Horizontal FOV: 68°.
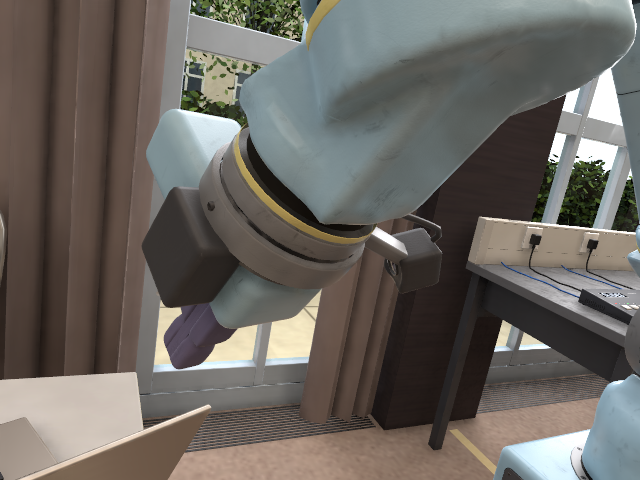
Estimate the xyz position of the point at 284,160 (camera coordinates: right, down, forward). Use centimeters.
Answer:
(-1.1, -2.5, 14.8)

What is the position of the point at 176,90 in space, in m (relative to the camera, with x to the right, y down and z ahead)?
(-0.457, -0.476, 1.514)

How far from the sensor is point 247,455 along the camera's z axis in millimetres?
1689

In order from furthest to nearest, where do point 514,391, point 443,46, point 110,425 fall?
1. point 514,391
2. point 110,425
3. point 443,46

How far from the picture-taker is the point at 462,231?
6.014 ft

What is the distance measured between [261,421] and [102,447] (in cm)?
171.8

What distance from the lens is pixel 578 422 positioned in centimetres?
231.0

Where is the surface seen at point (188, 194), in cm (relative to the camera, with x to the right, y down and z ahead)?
(-4.7, -1.6, 17.2)

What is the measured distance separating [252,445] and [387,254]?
67.37 inches

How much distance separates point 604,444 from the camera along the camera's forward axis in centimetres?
51.6

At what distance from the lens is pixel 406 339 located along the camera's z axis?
1874 millimetres

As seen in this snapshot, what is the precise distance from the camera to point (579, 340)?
1.413 metres

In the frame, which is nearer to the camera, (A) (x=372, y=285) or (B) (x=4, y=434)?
(B) (x=4, y=434)

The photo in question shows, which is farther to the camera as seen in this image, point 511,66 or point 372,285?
point 372,285

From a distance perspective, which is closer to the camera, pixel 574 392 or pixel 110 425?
pixel 110 425

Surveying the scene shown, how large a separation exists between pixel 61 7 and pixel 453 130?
4.120 feet

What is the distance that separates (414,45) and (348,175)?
0.043m

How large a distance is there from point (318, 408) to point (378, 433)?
28.5 centimetres

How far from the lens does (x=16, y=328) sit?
4.016 ft

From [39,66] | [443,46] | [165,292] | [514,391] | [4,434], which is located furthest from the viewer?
[514,391]

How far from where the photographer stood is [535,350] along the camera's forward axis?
8.614 ft

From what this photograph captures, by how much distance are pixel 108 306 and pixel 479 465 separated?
149.8 centimetres

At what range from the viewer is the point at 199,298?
18.2 centimetres
